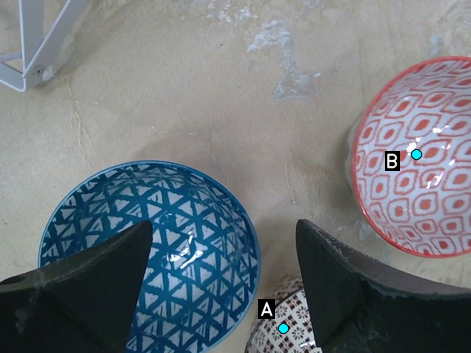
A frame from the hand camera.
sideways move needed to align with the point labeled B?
right by 5.5 inches
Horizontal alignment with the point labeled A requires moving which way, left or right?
right
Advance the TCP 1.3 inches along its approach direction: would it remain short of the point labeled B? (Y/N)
Y
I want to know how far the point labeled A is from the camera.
7.0 inches
